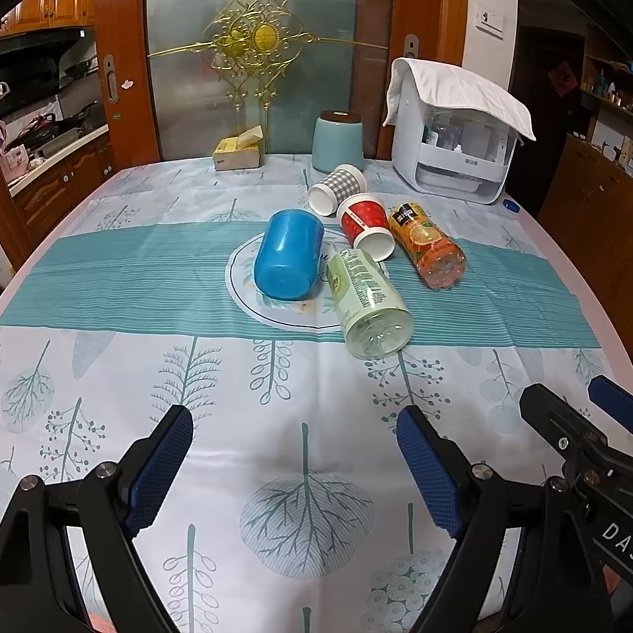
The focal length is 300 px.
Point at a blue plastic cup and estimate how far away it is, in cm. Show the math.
Position in the image: (289, 253)
Edges: (259, 249), (318, 259)
Size in pixels = √((318 - 259)² + (259 - 249)²) = 60 px
Physical size ≈ 6.4 cm
Distance from the camera = focal length × physical size / size in pixels = 300 × 6.4 / 60 = 32.0 cm
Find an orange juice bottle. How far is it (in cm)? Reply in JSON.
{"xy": [438, 258], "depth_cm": 31.2}
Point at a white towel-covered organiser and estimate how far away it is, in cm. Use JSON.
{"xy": [465, 161], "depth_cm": 46.1}
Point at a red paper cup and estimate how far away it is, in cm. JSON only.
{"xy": [362, 218], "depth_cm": 35.4}
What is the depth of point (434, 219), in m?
0.478
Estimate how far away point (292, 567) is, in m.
0.167
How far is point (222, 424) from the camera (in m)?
0.240
